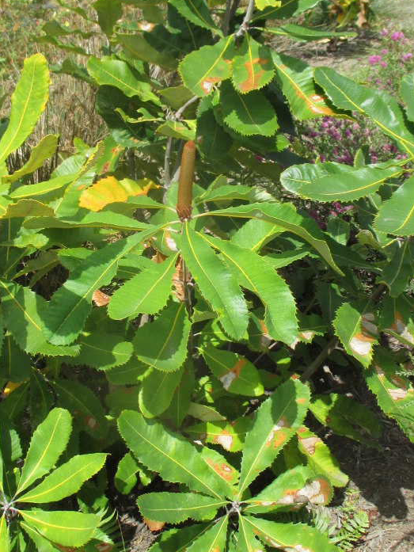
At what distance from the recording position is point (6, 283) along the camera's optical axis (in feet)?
4.90

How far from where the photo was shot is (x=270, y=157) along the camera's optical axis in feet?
5.97

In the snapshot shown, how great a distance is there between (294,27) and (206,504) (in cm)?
130

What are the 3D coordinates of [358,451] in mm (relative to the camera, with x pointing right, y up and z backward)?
(547, -633, -2262)

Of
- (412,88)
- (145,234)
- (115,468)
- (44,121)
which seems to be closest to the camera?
(145,234)

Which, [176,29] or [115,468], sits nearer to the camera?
[176,29]

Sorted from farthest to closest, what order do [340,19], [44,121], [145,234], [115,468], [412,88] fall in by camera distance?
[340,19] → [44,121] → [115,468] → [412,88] → [145,234]

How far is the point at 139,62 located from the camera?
219 centimetres

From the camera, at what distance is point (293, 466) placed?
1.88 meters

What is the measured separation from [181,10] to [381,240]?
852 mm

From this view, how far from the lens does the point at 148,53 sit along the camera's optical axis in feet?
5.99

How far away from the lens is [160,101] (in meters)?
1.99

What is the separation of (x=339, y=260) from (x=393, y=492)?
872mm

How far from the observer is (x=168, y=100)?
1.76 meters

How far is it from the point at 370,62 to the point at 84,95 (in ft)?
5.45

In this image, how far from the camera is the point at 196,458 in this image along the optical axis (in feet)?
5.32

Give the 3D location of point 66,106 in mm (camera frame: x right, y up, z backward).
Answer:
(-772, 928, -3218)

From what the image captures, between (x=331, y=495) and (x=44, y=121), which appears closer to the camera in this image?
(x=331, y=495)

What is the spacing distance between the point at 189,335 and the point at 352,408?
653 millimetres

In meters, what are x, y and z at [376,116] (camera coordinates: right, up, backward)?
(0.46, 0.43, -1.63)

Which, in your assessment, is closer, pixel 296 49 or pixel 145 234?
pixel 145 234

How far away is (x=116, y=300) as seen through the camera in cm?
131

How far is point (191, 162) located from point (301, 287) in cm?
82
